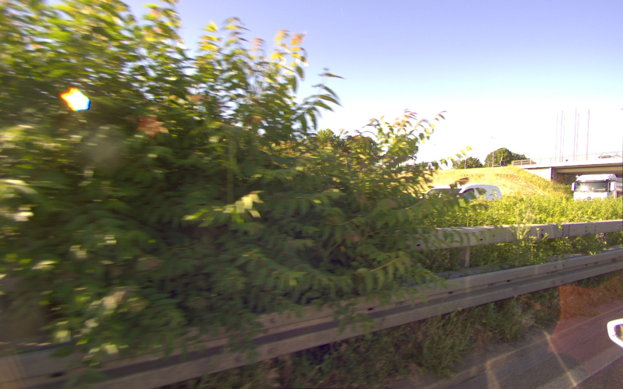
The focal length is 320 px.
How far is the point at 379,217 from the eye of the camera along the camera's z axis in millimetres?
2110

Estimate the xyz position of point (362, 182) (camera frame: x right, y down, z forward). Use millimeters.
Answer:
(364, -105, 2405)

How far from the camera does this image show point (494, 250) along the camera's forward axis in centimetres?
422

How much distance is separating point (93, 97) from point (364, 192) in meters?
1.85

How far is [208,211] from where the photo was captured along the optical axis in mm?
1683

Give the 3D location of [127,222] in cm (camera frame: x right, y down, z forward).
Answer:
(-97, 13, 166)

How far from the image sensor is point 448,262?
11.4ft

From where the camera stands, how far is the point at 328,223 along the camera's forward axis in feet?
6.90

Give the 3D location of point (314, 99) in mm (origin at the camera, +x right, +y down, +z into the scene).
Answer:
(6, -583, 1979)

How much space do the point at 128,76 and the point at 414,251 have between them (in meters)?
2.22

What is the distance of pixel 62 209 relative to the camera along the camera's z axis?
154 centimetres

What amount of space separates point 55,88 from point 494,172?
68948mm

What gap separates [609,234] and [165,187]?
8.48 metres

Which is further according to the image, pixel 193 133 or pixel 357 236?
pixel 357 236

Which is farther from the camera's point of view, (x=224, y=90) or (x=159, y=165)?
(x=224, y=90)

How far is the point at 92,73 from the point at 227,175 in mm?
900

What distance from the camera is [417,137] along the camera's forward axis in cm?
230

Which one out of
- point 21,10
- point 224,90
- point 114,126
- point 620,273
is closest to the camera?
point 21,10

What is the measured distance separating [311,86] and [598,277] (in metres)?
5.69

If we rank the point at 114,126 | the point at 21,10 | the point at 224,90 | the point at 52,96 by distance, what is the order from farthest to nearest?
the point at 224,90
the point at 52,96
the point at 114,126
the point at 21,10

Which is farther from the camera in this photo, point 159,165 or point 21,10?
point 159,165

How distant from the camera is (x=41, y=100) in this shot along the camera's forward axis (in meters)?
1.68

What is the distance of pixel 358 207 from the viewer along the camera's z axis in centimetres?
241
